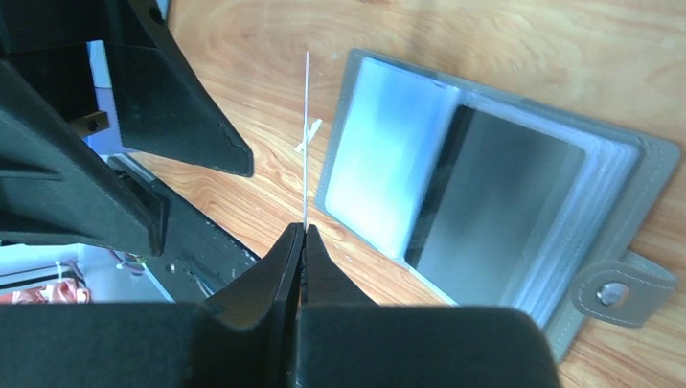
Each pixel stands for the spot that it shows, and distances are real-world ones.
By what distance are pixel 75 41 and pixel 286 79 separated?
14.9cm

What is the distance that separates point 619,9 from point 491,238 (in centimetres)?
10.0

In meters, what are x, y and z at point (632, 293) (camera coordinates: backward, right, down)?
(-0.139, 0.094, 0.032)

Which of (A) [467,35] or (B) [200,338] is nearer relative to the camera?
(B) [200,338]

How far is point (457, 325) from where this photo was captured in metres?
0.033

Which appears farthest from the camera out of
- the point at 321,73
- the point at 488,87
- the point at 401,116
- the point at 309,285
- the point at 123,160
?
the point at 123,160

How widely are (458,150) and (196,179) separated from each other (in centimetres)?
29.4

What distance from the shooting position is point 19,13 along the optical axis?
0.140 m

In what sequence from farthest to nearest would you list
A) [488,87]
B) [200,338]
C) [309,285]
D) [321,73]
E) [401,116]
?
[321,73] > [401,116] > [488,87] > [309,285] > [200,338]

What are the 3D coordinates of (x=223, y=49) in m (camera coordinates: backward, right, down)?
(-0.348, -0.104, -0.126)

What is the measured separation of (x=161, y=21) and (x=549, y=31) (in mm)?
166

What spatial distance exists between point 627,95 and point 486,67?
0.188 feet

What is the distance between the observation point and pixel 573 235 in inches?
6.29

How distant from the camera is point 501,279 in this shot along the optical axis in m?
0.181

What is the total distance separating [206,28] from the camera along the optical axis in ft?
1.197

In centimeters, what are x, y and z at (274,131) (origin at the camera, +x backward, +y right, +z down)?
(-31.0, -5.2, -4.7)

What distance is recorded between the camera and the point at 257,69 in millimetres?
318

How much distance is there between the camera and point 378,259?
0.250m

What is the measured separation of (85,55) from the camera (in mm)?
177

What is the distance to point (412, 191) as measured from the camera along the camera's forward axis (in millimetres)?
213

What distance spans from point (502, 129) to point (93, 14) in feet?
0.596

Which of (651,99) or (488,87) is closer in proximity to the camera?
(651,99)
